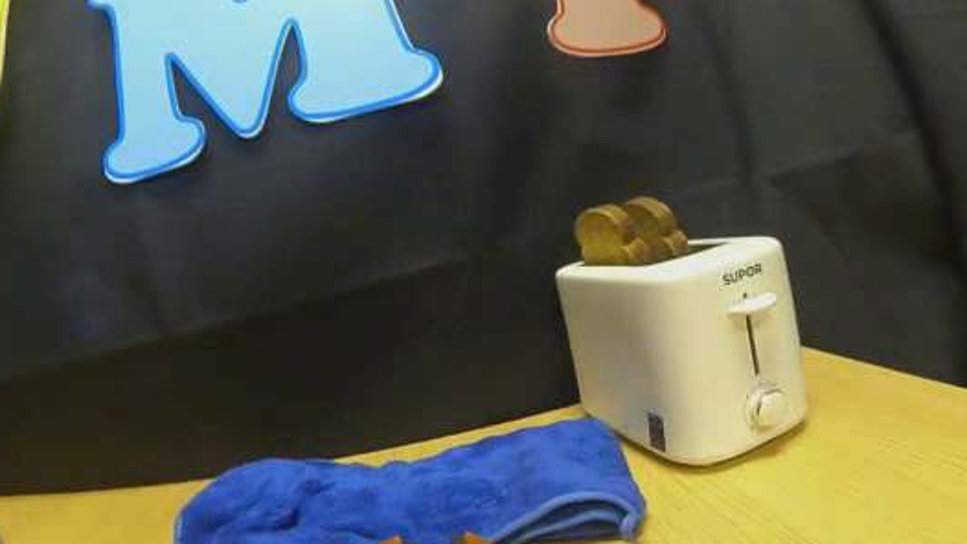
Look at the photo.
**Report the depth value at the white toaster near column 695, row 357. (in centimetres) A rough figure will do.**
33

